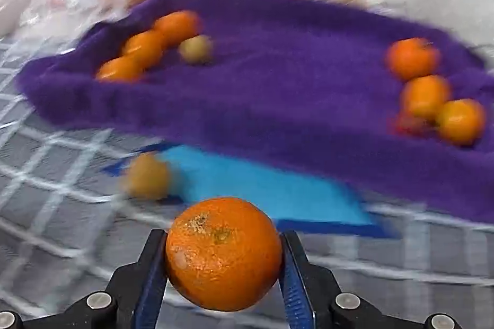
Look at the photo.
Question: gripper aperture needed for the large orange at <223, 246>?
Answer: approximately 3.8 cm

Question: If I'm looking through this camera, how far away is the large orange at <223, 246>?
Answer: approximately 9.8 cm

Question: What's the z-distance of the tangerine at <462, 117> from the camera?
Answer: approximately 18.0 cm

